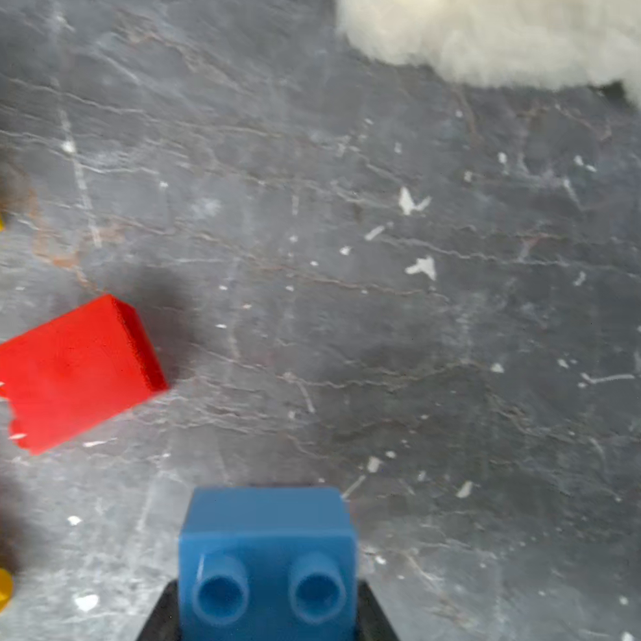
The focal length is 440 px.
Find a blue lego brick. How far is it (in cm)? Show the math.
Location: (269, 542)
Edges: (180, 614), (355, 614)
Size in pixels = 355 − 180 = 175 px
True size ≈ 3.0 cm
Distance from the camera = focal length × true size ÷ size in pixels = 440 × 3.0 ÷ 175 = 7.5 cm
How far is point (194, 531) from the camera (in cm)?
7.5
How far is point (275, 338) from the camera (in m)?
0.162
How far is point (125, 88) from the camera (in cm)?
16.1
